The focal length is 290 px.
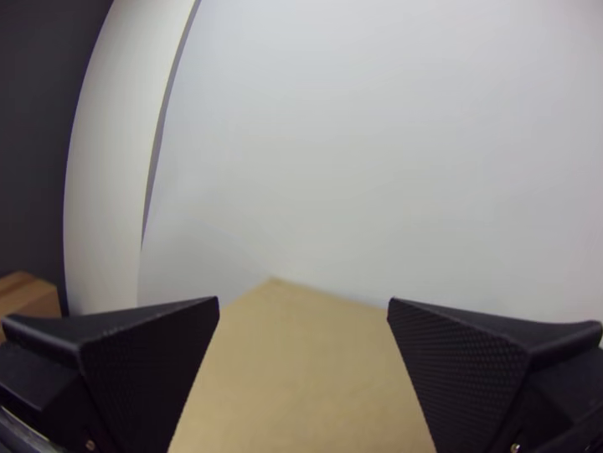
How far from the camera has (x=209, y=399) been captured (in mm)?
232

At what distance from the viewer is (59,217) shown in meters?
0.872

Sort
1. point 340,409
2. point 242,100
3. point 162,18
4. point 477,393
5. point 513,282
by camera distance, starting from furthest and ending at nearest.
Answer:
point 162,18 → point 242,100 → point 513,282 → point 340,409 → point 477,393

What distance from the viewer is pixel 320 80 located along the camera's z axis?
555mm

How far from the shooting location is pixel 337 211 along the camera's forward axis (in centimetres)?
56.9

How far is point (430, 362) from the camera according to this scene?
0.246 feet

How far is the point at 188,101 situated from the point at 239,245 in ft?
1.275

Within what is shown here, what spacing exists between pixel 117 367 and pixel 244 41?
73.8cm

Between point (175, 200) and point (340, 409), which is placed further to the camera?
point (175, 200)

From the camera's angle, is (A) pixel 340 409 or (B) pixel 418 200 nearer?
(A) pixel 340 409

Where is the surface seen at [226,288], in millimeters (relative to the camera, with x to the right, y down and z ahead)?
(-175, 144, 653)

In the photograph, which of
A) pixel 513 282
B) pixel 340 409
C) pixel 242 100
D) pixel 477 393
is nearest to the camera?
pixel 477 393

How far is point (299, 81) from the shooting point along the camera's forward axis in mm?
568

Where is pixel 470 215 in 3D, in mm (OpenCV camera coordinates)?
(329, -23, 497)

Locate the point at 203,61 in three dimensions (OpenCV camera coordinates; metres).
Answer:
(-0.252, -0.426, 0.630)

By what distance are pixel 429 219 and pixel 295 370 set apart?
1.234 ft

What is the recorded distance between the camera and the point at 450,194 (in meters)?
0.505

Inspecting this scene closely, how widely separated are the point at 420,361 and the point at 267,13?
0.764 meters

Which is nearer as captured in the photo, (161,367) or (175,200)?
(161,367)

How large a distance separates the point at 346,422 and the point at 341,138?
0.488 metres

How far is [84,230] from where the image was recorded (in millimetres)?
826

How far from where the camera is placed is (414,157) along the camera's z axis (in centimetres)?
51.8

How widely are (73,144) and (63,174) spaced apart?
5.17 inches
